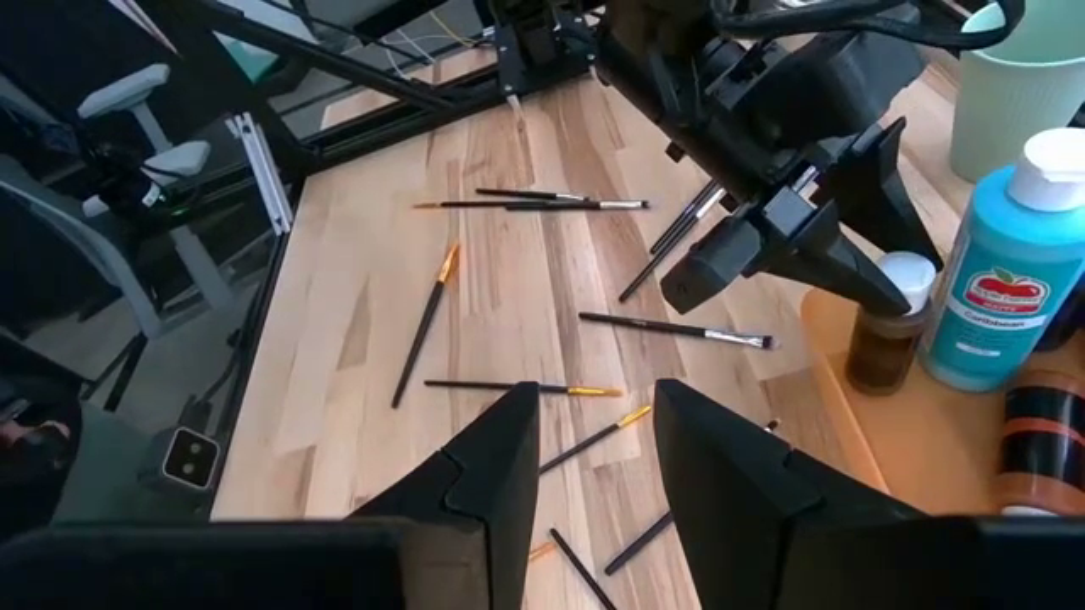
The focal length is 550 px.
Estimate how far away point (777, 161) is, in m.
0.258
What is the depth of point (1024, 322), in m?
0.264
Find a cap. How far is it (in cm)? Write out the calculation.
Location: (1048, 177)
Opposite edges: (1046, 131), (1046, 210)
Span in pixels = 210 - 131 = 79 px
True span ~ 3.2 cm
Distance = focal length * true span / span in pixels = 550 * 3.2 / 79 = 22.3 cm
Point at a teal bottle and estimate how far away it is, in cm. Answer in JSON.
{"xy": [1014, 268], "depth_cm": 24.1}
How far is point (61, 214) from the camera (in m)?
1.082
